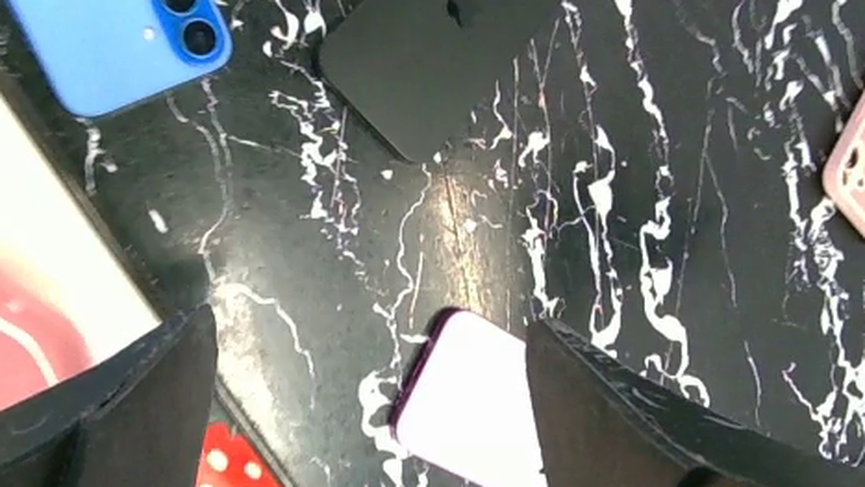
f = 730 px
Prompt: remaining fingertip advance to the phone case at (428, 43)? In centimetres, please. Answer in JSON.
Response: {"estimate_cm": 20.3}

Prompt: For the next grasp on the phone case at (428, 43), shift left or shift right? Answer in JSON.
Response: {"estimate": "right"}

